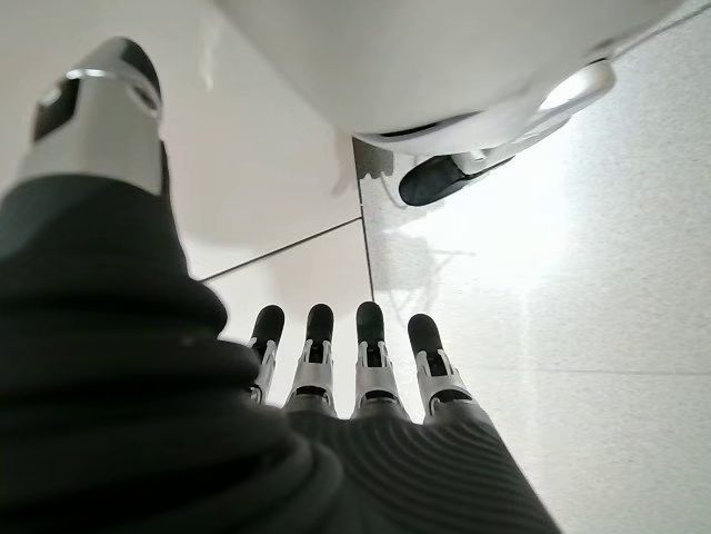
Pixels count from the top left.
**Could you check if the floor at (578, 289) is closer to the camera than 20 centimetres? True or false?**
false

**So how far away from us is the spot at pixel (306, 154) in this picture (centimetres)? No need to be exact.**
I'd say 36 centimetres.

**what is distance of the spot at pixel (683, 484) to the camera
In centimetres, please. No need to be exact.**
54 centimetres, roughly.

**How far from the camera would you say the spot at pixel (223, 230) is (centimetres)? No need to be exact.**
Depth: 23 centimetres.

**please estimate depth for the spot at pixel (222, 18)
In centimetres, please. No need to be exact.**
The depth is 24 centimetres.

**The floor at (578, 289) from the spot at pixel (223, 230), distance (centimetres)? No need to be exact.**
Best guess: 53 centimetres.

